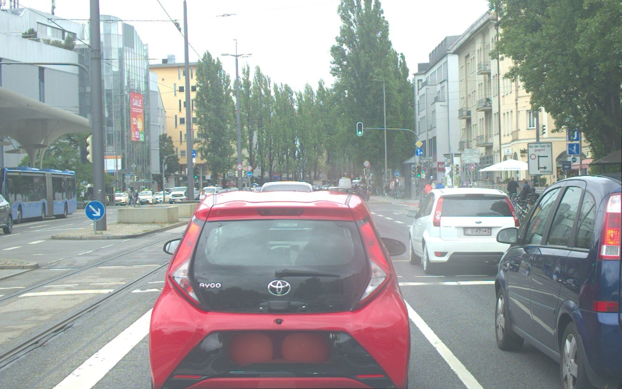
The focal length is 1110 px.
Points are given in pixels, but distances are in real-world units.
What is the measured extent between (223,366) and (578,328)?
258 cm

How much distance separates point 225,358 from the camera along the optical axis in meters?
6.38

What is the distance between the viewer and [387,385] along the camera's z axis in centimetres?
642

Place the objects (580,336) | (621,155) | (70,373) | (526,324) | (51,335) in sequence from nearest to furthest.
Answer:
(580,336)
(70,373)
(526,324)
(51,335)
(621,155)

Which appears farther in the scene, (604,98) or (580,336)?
(604,98)

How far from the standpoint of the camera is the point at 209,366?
6.54 meters

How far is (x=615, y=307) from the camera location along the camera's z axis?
6.74 meters

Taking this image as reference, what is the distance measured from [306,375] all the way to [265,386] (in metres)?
0.25

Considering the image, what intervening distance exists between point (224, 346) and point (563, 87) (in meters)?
41.4

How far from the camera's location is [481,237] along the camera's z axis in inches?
696

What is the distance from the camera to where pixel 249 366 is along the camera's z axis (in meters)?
6.45

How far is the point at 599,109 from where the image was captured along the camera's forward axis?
46.4 m

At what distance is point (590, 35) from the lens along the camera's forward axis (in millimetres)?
38430

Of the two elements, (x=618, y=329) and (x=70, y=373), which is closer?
(x=618, y=329)

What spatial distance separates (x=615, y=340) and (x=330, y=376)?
5.87ft

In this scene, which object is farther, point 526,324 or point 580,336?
point 526,324

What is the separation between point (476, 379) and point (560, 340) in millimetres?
1792

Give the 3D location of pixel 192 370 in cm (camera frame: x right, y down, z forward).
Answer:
(-68, 104, 650)

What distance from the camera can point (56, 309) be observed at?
13.4 m

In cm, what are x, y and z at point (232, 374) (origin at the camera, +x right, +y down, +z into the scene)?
(-44, 105, 641)

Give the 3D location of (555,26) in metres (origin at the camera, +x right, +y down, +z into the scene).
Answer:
(8.59, -5.69, 38.74)

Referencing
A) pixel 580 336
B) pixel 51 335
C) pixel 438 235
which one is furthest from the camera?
pixel 438 235

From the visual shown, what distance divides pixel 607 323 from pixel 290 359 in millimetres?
2032
